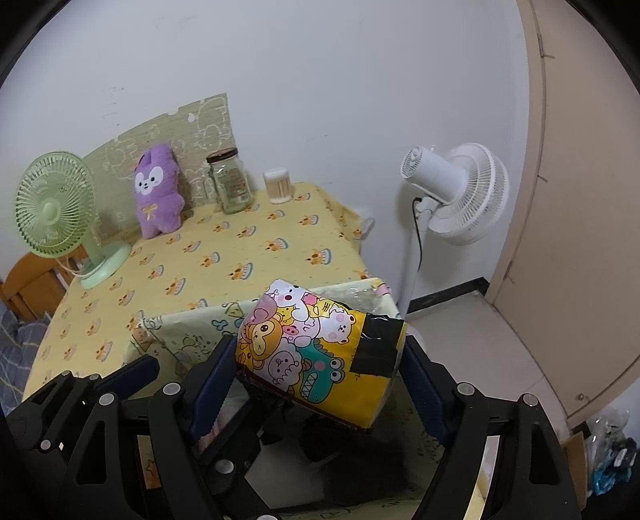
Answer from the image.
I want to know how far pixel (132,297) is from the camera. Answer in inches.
13.5
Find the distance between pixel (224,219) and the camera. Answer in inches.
19.9
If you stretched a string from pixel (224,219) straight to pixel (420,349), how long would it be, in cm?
50.1
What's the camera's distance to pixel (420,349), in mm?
97
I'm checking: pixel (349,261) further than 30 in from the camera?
no
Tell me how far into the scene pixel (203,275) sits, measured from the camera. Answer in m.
0.360
